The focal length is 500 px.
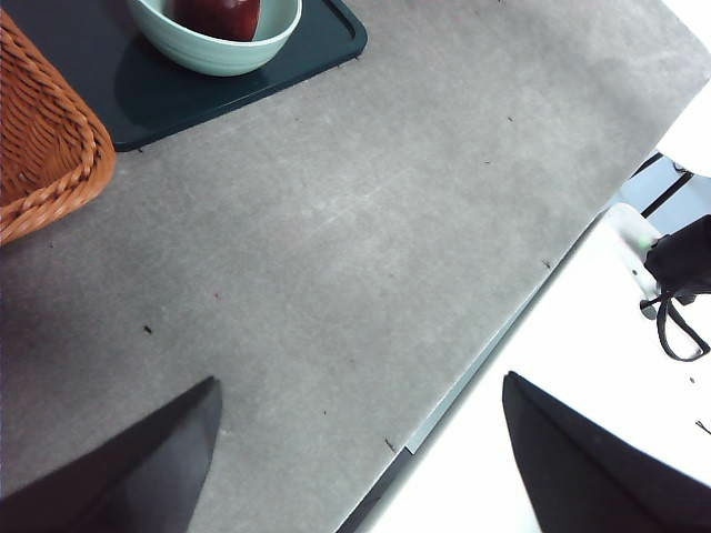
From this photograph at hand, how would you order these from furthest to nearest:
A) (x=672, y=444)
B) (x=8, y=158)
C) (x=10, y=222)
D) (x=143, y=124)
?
1. (x=672, y=444)
2. (x=143, y=124)
3. (x=8, y=158)
4. (x=10, y=222)

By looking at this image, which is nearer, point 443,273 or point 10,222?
point 10,222

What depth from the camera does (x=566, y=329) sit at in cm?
41.2

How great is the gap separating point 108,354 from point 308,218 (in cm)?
15.5

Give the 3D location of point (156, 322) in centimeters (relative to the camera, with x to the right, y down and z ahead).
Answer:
(-11.9, 3.2, 28.9)

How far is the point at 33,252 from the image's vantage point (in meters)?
0.279

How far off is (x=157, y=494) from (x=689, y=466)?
17.71 inches

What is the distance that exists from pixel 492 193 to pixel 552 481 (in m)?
0.377

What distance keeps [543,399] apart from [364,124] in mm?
351

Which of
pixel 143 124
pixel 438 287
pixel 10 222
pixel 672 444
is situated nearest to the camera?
pixel 10 222

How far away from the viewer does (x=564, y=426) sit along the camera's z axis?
0.303ft

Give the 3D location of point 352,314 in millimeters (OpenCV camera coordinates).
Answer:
(-8, 32, 342)

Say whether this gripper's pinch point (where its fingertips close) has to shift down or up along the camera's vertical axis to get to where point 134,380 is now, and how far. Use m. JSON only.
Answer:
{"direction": "down", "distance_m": 0.031}

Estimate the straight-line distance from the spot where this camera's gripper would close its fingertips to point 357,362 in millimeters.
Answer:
208

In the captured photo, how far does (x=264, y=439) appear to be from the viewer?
28.6cm

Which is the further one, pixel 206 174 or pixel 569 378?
pixel 569 378

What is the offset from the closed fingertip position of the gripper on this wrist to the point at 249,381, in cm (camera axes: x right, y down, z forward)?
(-6.8, 3.7, 17.3)

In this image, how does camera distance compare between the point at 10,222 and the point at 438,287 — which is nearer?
the point at 10,222

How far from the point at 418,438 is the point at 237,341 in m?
0.131

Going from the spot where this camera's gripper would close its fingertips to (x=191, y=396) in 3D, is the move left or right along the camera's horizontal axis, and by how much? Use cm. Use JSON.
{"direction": "left", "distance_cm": 3.8}

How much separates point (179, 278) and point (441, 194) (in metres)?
0.223

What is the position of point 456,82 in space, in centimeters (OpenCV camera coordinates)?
(9.0, -18.1, 49.5)

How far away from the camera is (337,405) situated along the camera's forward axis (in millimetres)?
311

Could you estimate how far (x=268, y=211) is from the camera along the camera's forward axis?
0.349 m

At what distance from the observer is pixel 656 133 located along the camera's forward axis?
1.995 ft

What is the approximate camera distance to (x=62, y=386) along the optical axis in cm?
25.7

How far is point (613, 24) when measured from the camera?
68.7cm
